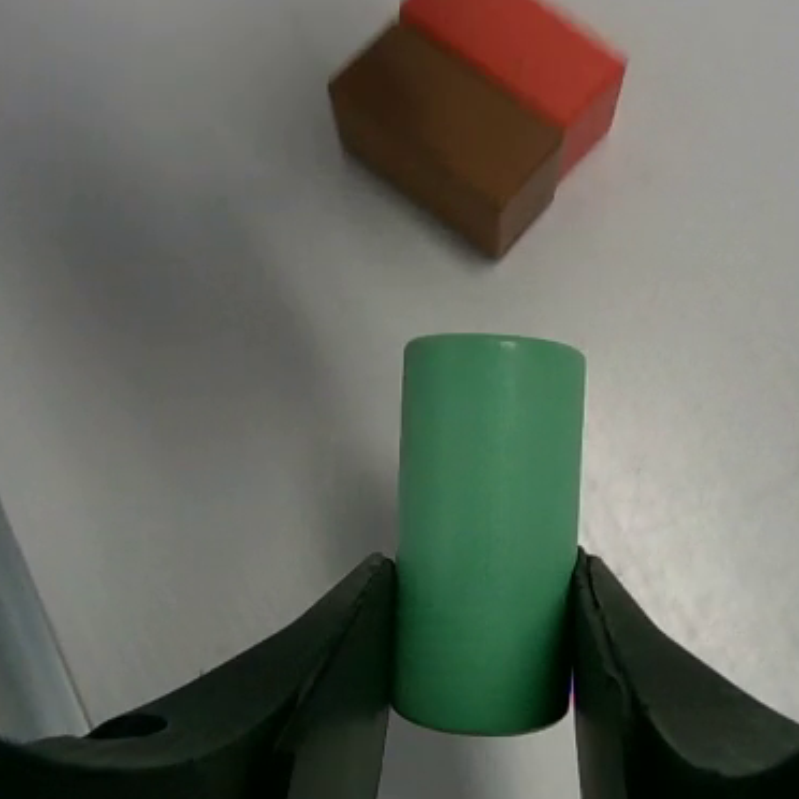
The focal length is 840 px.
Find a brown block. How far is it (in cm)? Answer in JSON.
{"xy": [422, 117], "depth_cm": 22.1}
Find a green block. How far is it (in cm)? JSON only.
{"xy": [488, 404], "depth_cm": 12.5}
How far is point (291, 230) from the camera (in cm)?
24.2
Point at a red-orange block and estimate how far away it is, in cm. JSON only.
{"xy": [469, 7], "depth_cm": 23.0}
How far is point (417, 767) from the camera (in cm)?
20.8
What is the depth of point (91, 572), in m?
0.215
